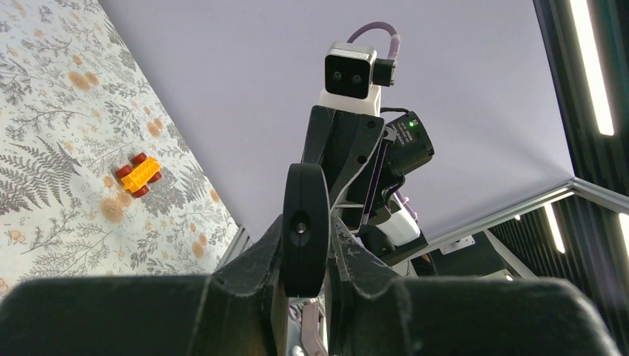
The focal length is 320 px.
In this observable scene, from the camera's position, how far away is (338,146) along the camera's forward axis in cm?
27.7

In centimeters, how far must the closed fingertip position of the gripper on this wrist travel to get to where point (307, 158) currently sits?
11.7

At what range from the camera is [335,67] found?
0.923ft

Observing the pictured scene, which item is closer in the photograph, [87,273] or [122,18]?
[87,273]

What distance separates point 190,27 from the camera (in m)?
0.814

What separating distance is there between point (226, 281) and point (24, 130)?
0.557 meters

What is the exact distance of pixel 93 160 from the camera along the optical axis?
1.781ft

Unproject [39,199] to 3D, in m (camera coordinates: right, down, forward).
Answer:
(-0.375, 0.024, 0.428)

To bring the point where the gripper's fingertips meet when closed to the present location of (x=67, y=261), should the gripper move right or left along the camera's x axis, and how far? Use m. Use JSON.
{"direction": "left", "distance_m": 0.333}

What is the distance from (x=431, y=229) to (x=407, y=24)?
0.575m

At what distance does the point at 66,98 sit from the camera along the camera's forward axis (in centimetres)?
54.8

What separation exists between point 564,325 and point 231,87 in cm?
90.4

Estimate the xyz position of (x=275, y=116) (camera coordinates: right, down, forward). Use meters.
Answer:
(-0.111, -0.179, 0.877)

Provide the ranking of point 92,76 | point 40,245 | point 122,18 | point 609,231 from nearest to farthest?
point 40,245 → point 92,76 → point 122,18 → point 609,231

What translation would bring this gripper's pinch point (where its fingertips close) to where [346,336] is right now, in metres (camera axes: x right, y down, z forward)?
(0.008, 0.009, -0.093)

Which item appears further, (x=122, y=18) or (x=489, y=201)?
(x=489, y=201)

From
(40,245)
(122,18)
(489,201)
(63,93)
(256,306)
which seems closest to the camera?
(256,306)

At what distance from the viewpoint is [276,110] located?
0.872 metres

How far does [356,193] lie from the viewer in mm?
280

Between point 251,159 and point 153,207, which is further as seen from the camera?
point 251,159

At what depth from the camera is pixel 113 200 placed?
0.547m

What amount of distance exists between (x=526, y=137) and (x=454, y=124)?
0.203 meters

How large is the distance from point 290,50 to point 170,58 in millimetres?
320

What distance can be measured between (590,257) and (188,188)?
141.14 inches

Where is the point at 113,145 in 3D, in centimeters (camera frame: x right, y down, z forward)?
(-38.8, -6.8, 60.4)

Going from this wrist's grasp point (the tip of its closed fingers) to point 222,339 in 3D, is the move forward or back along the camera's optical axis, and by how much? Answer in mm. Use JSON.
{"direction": "back", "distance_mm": 108}

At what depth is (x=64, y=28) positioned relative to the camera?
2.034 feet
